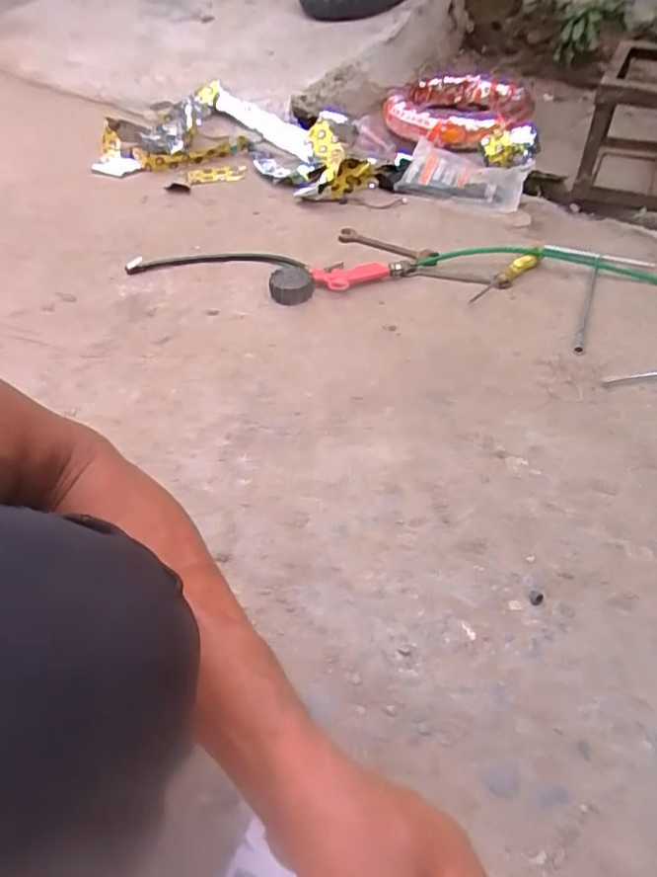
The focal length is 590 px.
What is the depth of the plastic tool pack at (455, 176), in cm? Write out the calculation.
Opposite edges: (408, 166), (523, 190)
Physical size across the view: about 24.6 cm
Size in pixels = sqrt((523 - 408)^2 + (190 - 166)^2) = 117 px
Depth = focal length * physical size / size in pixels = 590 * 24.6 / 117 = 124.1 cm
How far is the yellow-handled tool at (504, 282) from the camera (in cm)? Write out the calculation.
Opposite edges: (469, 303), (534, 255)
Physical size across the view: about 13.8 cm
Size in pixels = sqrt((534 - 469)^2 + (303 - 255)^2) = 81 px
Depth = focal length * physical size / size in pixels = 590 * 13.8 / 81 = 100.5 cm
